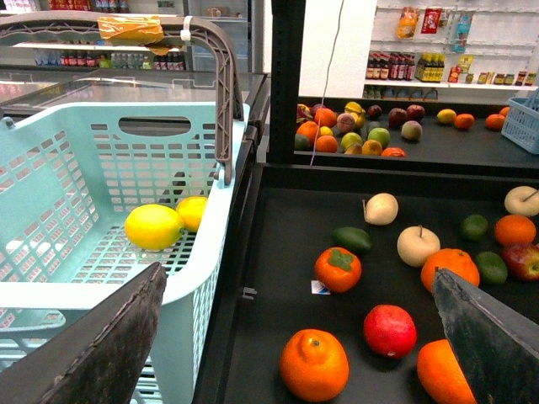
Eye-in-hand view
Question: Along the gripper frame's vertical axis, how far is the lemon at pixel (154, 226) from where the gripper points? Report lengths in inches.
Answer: It's 7.2 in down.

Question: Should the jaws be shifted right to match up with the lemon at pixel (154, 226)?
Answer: no

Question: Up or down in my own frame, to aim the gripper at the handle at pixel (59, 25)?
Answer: You'd move up.

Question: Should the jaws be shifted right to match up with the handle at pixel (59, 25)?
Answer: no

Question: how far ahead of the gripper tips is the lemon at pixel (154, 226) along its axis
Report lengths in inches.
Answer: That'd be 11.8 in.

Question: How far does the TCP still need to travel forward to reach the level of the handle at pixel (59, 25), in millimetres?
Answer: About 226 mm, forward only.

